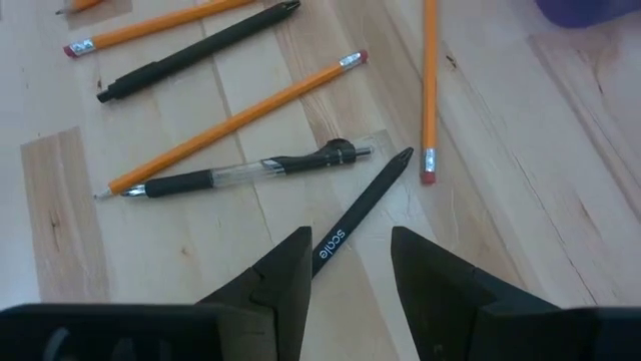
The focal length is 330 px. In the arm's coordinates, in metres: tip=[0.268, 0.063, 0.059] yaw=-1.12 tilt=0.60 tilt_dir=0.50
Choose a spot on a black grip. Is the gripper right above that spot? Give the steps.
Black grip: at (196, 181)
Spot straight below the gripper: (346, 248)
Error right in the image ≈ -0.083 m
Error up in the image ≈ 0.037 m
Image right, in the arm's axes = (cos(yaw), sin(yaw)) = (cos(-1.12), sin(-1.12)) = (0.436, -0.900)
Image up, in the arm's axes = (-sin(yaw), cos(yaw)) = (0.900, 0.436)
Move = error right × image right + error up × image up = -0.083 × (0.436, -0.900) + 0.037 × (0.900, 0.436) = (-0.003, 0.091) m
Target = tip + move = (0.268, 0.063) + (-0.003, 0.091) = (0.265, 0.154) m
Length of the move = √((-0.003)² + 0.091²) = 0.091 m
Lined up (within 0.02 m)? 0.091 ≥ 0.02, so no
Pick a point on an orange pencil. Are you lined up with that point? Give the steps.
Orange pencil: at (243, 118)
Spot straight below the gripper: (346, 248)
Error right in the image ≈ -0.060 m
Error up in the image ≈ 0.077 m
Image right, in the arm's axes = (cos(yaw), sin(yaw)) = (cos(-1.12), sin(-1.12)) = (0.436, -0.900)
Image up, in the arm's axes = (-sin(yaw), cos(yaw)) = (0.900, 0.436)
Move = error right × image right + error up × image up = -0.060 × (0.436, -0.900) + 0.077 × (0.900, 0.436) = (0.043, 0.088) m
Target = tip + move = (0.268, 0.063) + (0.043, 0.088) = (0.311, 0.151) m
Length of the move = √(0.043² + 0.088²) = 0.098 m
Lined up (within 0.02 m)? 0.098 ≥ 0.02, so no
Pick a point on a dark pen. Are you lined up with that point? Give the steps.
Dark pen: at (339, 153)
Spot straight below the gripper: (346, 248)
Error right in the image ≈ -0.002 m
Error up in the image ≈ 0.052 m
Image right, in the arm's axes = (cos(yaw), sin(yaw)) = (cos(-1.12), sin(-1.12)) = (0.436, -0.900)
Image up, in the arm's axes = (-sin(yaw), cos(yaw)) = (0.900, 0.436)
Move = error right × image right + error up × image up = -0.002 × (0.436, -0.900) + 0.052 × (0.900, 0.436) = (0.046, 0.024) m
Target = tip + move = (0.268, 0.063) + (0.046, 0.024) = (0.314, 0.087) m
Length of the move = √(0.046² + 0.024²) = 0.052 m
Lined up (within 0.02 m)? 0.052 ≥ 0.02, so no
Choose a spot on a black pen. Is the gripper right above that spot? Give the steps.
Black pen: at (156, 70)
Spot straight below the gripper: (346, 248)
Error right in the image ≈ -0.118 m
Error up in the image ≈ 0.110 m
Image right, in the arm's axes = (cos(yaw), sin(yaw)) = (cos(-1.12), sin(-1.12)) = (0.436, -0.900)
Image up, in the arm's axes = (-sin(yaw), cos(yaw)) = (0.900, 0.436)
Move = error right × image right + error up × image up = -0.118 × (0.436, -0.900) + 0.110 × (0.900, 0.436) = (0.048, 0.154) m
Target = tip + move = (0.268, 0.063) + (0.048, 0.154) = (0.316, 0.217) m
Length of the move = √(0.048² + 0.154²) = 0.161 m
Lined up (within 0.02 m)? 0.161 ≥ 0.02, so no
